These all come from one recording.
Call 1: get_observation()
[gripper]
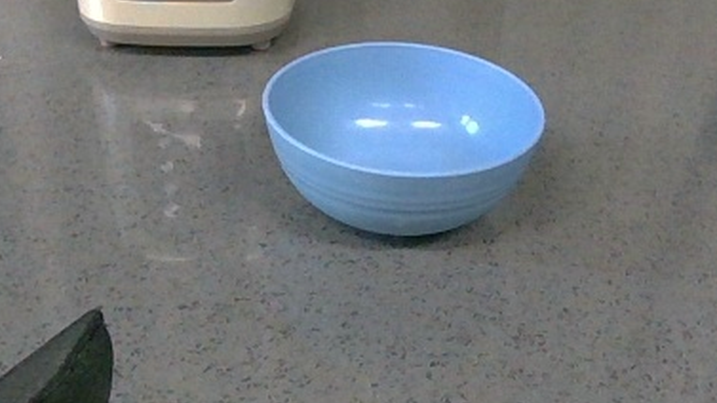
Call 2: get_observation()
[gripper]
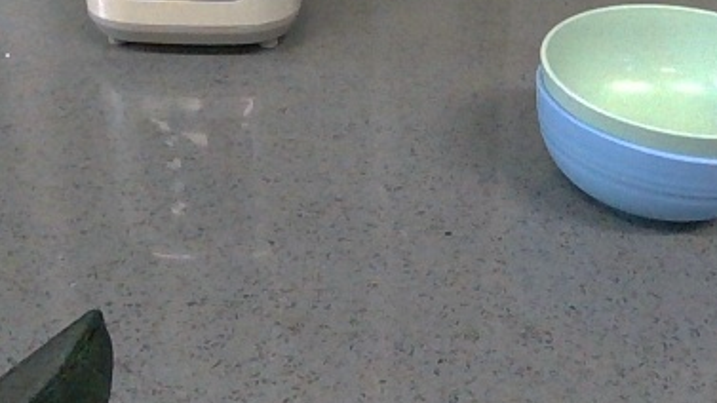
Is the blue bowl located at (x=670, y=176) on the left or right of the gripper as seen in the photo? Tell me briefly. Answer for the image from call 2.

The blue bowl located at (x=670, y=176)? right.

